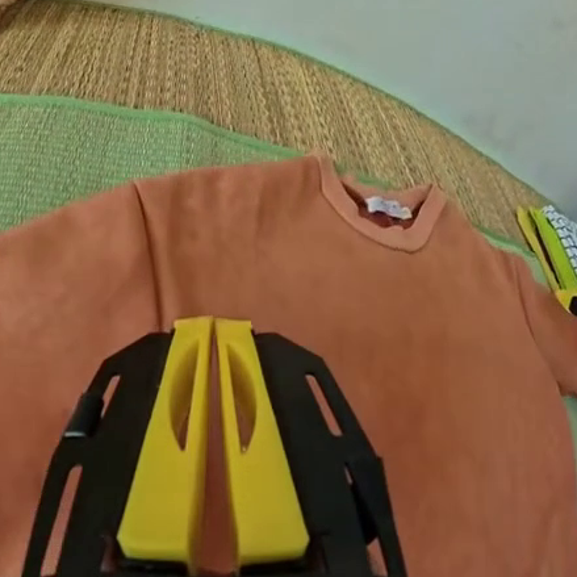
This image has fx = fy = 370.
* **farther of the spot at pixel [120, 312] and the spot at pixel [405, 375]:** The spot at pixel [405, 375]
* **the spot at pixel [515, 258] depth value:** 0.632 m
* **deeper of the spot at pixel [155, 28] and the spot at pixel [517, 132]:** The spot at pixel [517, 132]
